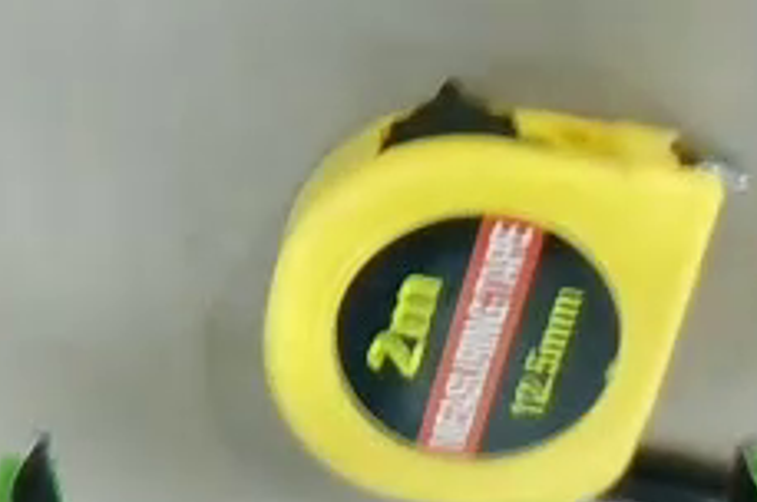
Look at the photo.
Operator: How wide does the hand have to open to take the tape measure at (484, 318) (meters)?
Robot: 0.055 m
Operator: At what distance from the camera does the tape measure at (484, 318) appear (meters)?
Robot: 0.158 m
